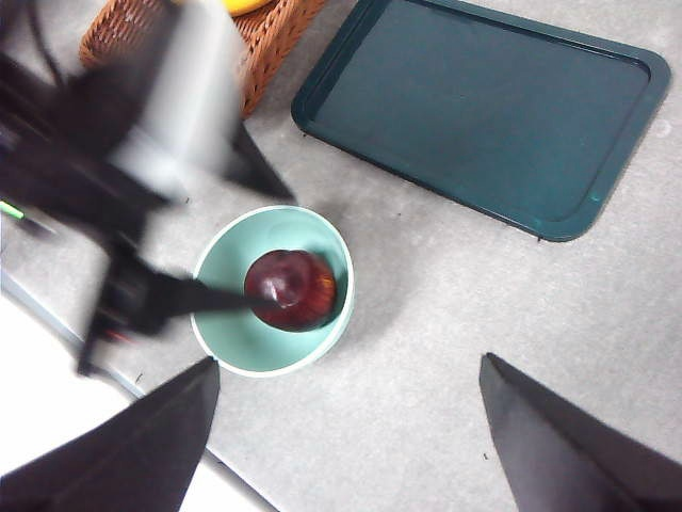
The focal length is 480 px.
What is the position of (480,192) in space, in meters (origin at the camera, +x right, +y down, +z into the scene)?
(0.097, -0.046, 0.359)

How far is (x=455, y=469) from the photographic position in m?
0.309

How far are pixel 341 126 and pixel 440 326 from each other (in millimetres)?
191

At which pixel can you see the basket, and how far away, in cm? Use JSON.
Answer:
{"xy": [282, 26], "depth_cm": 39.5}

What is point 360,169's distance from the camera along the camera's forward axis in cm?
39.8

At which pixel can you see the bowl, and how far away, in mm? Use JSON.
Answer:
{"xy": [229, 357], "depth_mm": 339}

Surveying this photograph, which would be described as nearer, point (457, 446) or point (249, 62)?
point (457, 446)

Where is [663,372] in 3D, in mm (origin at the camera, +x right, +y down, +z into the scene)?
(192, 72, 295)

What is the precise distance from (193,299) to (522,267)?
0.220 m

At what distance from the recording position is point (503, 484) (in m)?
0.299

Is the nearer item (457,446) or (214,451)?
(457,446)

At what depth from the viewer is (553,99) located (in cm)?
36.7

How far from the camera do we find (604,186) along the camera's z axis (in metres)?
0.334

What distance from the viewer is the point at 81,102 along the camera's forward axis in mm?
192

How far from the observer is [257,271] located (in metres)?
0.328

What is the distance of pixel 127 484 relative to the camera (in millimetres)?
81

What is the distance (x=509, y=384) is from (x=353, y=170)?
316 mm

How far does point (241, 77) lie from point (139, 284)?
0.726 feet

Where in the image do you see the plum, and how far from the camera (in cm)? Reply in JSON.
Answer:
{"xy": [290, 289], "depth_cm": 31.7}

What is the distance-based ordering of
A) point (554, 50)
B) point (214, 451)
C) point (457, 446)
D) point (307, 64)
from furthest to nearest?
point (307, 64) > point (554, 50) > point (214, 451) > point (457, 446)
